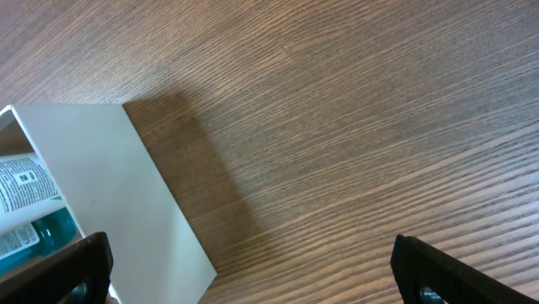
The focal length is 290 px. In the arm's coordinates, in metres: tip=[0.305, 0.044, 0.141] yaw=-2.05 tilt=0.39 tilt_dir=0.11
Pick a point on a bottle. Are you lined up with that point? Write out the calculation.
Bottle: pixel (39, 239)
Spot straight below the gripper: (301, 163)
Gap right in the picture ≈ -0.236 m
Gap up in the picture ≈ -0.075 m
Picture right, in the arm's axes = (cos(yaw), sin(yaw)) = (cos(-2.05), sin(-2.05)) = (-0.461, -0.887)
Picture up, in the arm's axes = (-sin(yaw), cos(yaw)) = (0.887, -0.461)
Move = gap right * picture right + gap up * picture up = -0.236 * (-0.461, -0.887) + (-0.075) * (0.887, -0.461) = (0.042, 0.244) m
Target = tip + move = (0.305, 0.044) + (0.042, 0.244) = (0.347, 0.288) m
Length of the move = sqrt(0.042^2 + 0.244^2) = 0.248 m
Lined up (within 0.02 m)? 0.248 >= 0.02, so no
